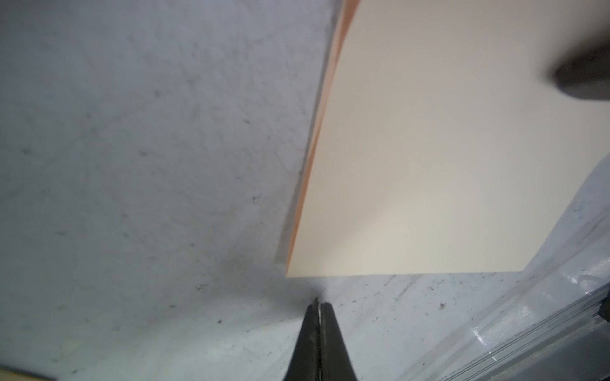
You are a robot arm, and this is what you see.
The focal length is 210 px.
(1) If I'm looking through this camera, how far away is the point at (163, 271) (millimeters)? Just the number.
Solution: 68
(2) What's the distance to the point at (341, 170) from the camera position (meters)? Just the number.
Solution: 0.065
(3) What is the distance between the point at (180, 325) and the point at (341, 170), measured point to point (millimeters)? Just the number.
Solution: 82
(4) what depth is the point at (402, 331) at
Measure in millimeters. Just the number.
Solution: 133
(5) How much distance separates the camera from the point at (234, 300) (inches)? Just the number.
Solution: 3.3
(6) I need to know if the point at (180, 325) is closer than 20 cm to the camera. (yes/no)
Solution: Yes.
